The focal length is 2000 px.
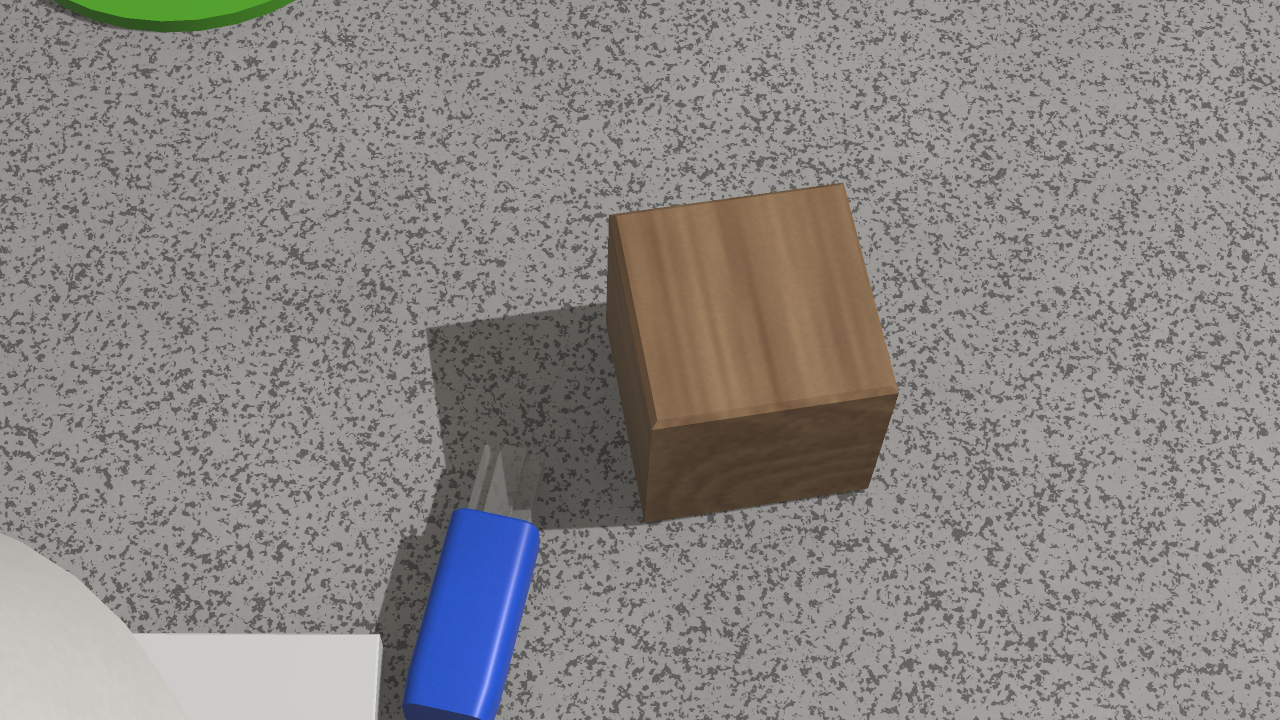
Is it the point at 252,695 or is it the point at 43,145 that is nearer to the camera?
the point at 252,695

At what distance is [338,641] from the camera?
36.3 centimetres

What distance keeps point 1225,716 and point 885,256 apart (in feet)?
0.37

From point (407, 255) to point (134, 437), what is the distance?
0.217 feet

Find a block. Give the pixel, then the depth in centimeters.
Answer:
[746,351], 35.5 centimeters

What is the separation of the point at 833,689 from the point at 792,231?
8.5 cm

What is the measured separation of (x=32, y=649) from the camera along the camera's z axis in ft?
0.53

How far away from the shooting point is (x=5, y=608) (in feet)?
0.53

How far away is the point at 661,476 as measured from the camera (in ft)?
1.21

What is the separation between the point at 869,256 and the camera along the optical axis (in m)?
0.42

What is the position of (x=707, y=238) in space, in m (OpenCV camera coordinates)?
(0.012, -0.022, 0.365)

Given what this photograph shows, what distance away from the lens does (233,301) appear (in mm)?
407

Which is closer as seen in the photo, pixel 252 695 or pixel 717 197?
pixel 252 695

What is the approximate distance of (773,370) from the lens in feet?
1.16

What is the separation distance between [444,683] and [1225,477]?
15.9 cm

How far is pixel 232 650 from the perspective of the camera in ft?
1.19

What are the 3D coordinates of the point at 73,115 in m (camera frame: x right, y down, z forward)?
(-0.121, -0.052, 0.426)

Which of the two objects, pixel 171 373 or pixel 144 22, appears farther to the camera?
pixel 144 22
